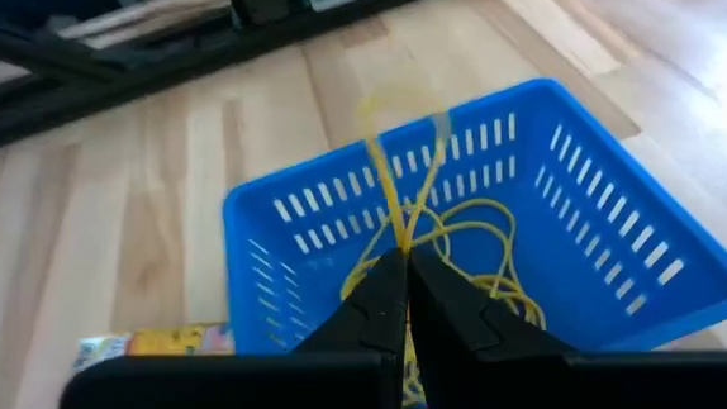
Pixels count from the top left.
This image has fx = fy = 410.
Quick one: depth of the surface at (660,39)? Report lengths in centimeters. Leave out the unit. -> 25
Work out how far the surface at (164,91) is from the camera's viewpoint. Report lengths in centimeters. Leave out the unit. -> 34
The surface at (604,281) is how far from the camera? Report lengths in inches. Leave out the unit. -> 7
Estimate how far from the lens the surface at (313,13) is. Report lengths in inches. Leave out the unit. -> 13
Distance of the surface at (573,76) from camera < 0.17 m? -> No
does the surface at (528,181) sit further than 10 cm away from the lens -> Yes
